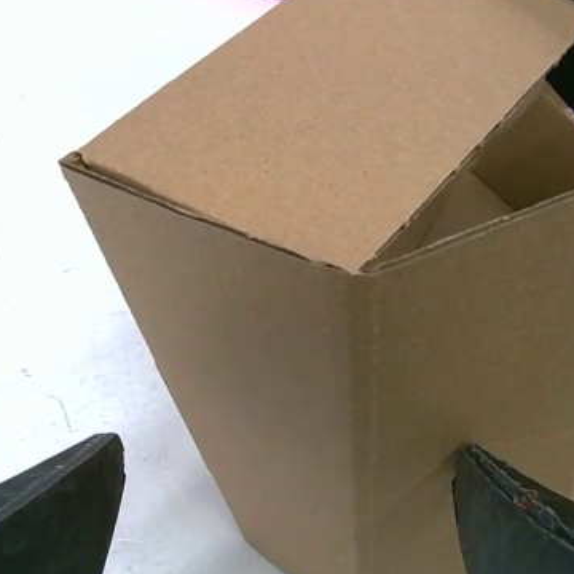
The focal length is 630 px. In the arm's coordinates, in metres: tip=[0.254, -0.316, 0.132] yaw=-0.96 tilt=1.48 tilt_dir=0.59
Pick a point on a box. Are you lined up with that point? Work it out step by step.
Box: pixel (361, 231)
Spot straight below the gripper: (284, 453)
Offset right in the image ≈ 0.000 m
Offset up in the image ≈ 0.010 m
Image right, in the arm's axes = (cos(yaw), sin(yaw)) = (cos(-0.96), sin(-0.96)) = (0.574, -0.819)
Image up, in the arm's axes = (-sin(yaw), cos(yaw)) = (0.819, 0.574)
Move = offset right * image right + offset up * image up = 0.000 * (0.574, -0.819) + 0.010 * (0.819, 0.574) = (0.008, 0.006) m
Target = tip + move = (0.254, -0.316) + (0.008, 0.006) = (0.262, -0.310) m
Distance to move = sqrt(0.008^2 + 0.006^2) = 0.010 m
Lined up (within 0.02 m)? 0.010 < 0.02, so yes
